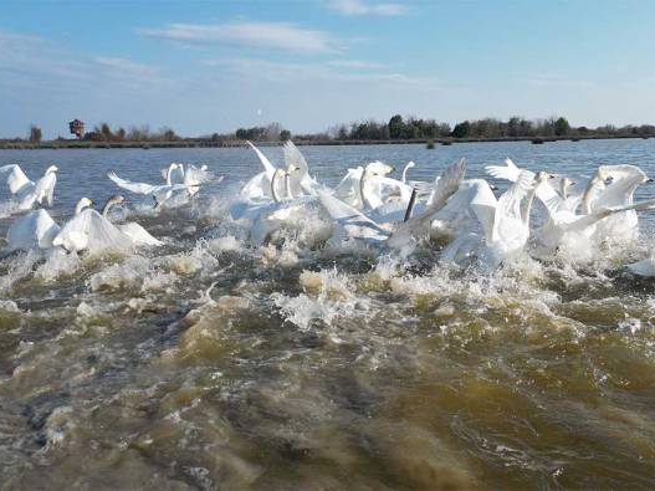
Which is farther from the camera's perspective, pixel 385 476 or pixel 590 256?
pixel 590 256

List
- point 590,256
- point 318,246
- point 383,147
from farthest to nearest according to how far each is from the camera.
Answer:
point 383,147, point 318,246, point 590,256

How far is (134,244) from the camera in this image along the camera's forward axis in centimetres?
821

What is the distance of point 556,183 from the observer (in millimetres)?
11683

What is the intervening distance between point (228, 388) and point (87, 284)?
12.0 feet

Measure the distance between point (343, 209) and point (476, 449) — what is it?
5.57 m

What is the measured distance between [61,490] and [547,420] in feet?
9.57

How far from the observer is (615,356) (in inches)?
198

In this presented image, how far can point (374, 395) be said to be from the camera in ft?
14.1

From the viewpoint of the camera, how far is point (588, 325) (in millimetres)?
5808

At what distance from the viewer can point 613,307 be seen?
6288mm

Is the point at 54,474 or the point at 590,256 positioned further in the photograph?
the point at 590,256

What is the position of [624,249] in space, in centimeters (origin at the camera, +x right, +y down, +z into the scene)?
(441, 6, 919)

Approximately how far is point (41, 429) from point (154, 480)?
1.02 metres

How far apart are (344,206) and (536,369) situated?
466cm

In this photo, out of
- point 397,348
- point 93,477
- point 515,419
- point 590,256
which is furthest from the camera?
point 590,256

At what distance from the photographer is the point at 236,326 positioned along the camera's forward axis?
232 inches

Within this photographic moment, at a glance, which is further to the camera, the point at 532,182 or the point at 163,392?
the point at 532,182

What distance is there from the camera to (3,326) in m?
5.84

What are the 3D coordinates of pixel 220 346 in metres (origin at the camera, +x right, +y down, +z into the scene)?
(-0.94, 0.88, 5.30)

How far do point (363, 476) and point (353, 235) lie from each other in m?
5.58

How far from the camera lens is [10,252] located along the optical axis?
9.37 m

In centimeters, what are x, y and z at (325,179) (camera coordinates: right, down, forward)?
(-10, -249, 2302)
